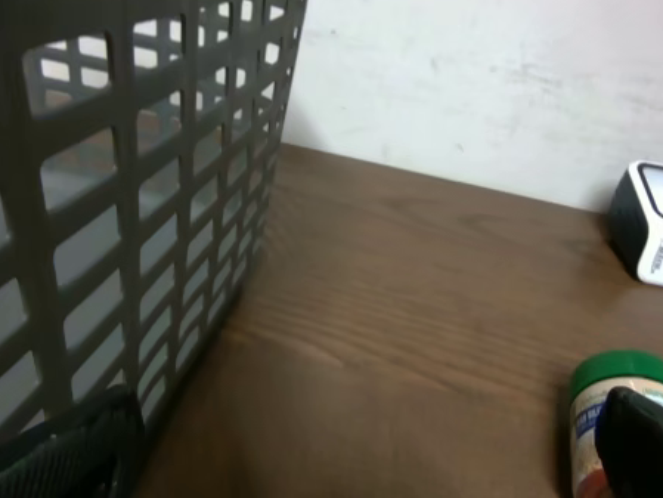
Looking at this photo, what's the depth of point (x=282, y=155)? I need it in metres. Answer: approx. 0.599m
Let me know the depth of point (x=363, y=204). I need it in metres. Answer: approx. 0.521m
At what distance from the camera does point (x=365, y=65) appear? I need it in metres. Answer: approx. 0.565m
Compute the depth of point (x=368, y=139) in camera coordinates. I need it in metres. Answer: approx. 0.609m
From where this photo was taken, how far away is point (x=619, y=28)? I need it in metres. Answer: approx. 0.483m
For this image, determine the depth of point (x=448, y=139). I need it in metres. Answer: approx. 0.584m
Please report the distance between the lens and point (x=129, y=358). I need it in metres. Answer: approx. 0.187m
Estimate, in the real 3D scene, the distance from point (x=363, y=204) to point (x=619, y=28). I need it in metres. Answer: approx. 0.331m
